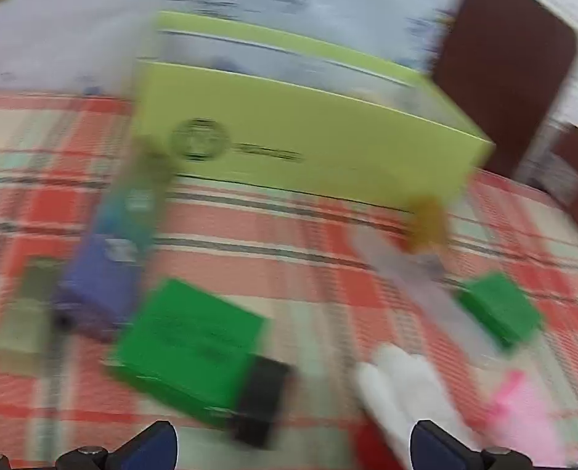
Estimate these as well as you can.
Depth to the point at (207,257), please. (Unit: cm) In this image, the depth of the point at (207,257) is roughly 28.0 centimeters.
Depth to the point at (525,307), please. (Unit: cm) In this image, the depth of the point at (525,307) is roughly 32.3 centimeters.
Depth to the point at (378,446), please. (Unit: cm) In this image, the depth of the point at (378,446) is roughly 19.7 centimeters.
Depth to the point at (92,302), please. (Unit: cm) In this image, the depth of the point at (92,302) is roughly 19.5 centimeters.
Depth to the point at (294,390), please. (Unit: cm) In this image, the depth of the point at (294,390) is roughly 22.2 centimeters.
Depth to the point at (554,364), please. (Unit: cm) In this image, the depth of the point at (554,364) is roughly 31.0 centimeters.
